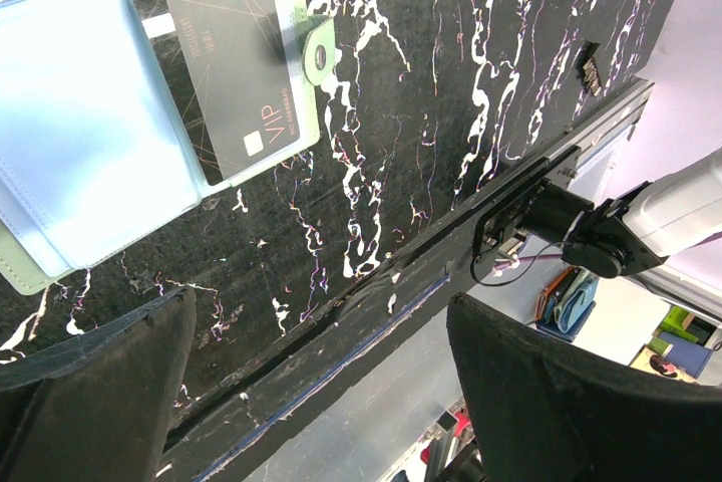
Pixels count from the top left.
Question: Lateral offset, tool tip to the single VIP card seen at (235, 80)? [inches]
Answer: left 1.4 inches

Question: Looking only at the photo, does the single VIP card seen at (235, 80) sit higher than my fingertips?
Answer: yes

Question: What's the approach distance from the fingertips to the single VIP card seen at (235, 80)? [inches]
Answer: ~3.5 inches

